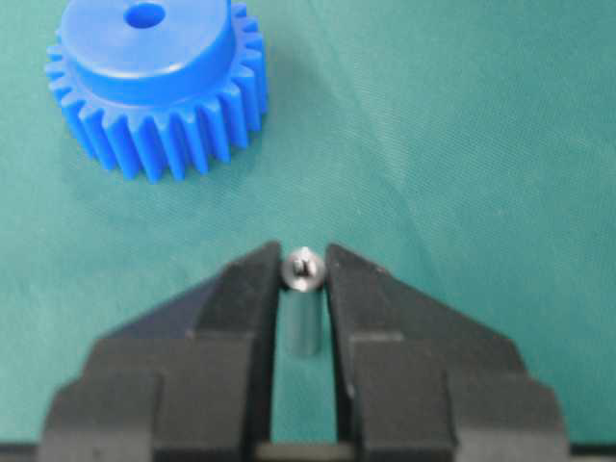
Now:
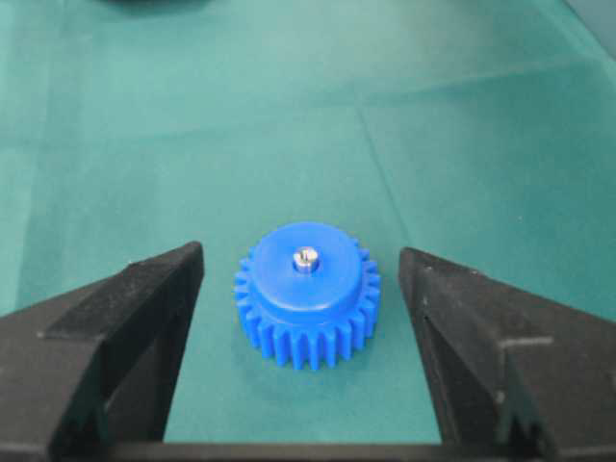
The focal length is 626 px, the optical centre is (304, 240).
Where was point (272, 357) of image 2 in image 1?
[116, 167]
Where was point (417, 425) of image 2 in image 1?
[325, 237]
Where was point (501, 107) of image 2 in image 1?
out of view
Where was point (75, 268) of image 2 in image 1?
out of view
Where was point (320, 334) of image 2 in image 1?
[174, 116]
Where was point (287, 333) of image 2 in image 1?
[123, 119]
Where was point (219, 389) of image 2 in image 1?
[40, 217]
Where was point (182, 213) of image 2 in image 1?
out of view
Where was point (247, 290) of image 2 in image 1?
[64, 67]
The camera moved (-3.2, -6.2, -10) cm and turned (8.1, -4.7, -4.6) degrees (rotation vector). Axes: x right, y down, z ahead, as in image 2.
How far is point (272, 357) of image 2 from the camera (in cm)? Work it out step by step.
Match in image 1: (116, 167)
Lens distortion: small
Without the rotation = (116, 167) rotated by (-8.1, 4.7, 4.6) degrees = (175, 244)
Shift in y = 244 - 357 = -113 px
Pixels from centre = 244 - 240 = 4 px
Depth = (focal length × move down - pixels from centre × move ahead) / shift = (626 × (-6.2) - 4 × (-10)) / (-113) = (-3881.2 - (-40)) / (-113) = -3841.2 / (-113) = 34.0 cm
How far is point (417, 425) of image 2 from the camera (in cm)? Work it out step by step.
Match in image 1: (325, 237)
Lens distortion: small
Without the rotation = (325, 237) rotated by (-8.1, 4.7, 4.6) degrees = (374, 330)
Shift in y = 330 - 425 = -95 px
Pixels from centre = 330 - 240 = 90 px
Depth = (focal length × move down - pixels from centre × move ahead) / shift = (626 × (-6.2) - 90 × (-10)) / (-95) = (-3881.2 - (-900)) / (-95) = -2981.2 / (-95) = 31.4 cm
